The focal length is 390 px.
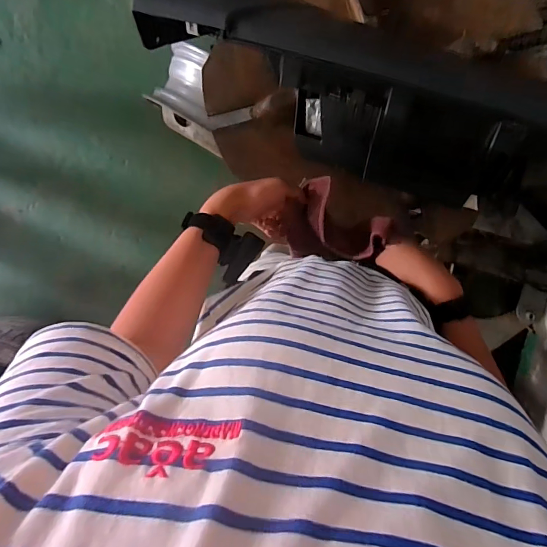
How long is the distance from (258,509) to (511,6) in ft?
2.763

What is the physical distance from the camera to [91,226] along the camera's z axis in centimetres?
141.8

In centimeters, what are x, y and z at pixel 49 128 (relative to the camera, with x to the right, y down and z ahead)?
(-71.9, -49.1, 137.4)

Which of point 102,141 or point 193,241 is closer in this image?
point 193,241

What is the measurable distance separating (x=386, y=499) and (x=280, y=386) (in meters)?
0.072

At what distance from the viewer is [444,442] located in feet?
0.674

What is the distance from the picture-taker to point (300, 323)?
263 millimetres

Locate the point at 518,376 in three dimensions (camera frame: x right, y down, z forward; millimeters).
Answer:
(872, 358, 1302)

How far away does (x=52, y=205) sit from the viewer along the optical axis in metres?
1.409

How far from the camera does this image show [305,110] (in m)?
0.521

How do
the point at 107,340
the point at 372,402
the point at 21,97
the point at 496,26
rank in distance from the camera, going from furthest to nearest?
the point at 21,97
the point at 496,26
the point at 107,340
the point at 372,402

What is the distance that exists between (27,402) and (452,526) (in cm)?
23.3

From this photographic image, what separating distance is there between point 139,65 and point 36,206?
57.9cm

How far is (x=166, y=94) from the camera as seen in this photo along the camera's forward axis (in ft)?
3.192

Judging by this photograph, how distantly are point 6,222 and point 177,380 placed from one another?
1495mm

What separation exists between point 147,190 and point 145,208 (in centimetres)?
5.8

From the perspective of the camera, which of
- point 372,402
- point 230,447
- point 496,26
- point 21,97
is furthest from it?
point 21,97

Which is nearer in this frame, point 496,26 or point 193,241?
point 193,241

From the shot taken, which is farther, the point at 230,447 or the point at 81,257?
the point at 81,257

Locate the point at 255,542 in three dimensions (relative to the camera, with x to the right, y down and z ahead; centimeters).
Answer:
(-0.4, 10.0, 16.3)

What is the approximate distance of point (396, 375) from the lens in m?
0.239

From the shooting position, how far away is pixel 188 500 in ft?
0.573

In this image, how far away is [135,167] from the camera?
1.369m
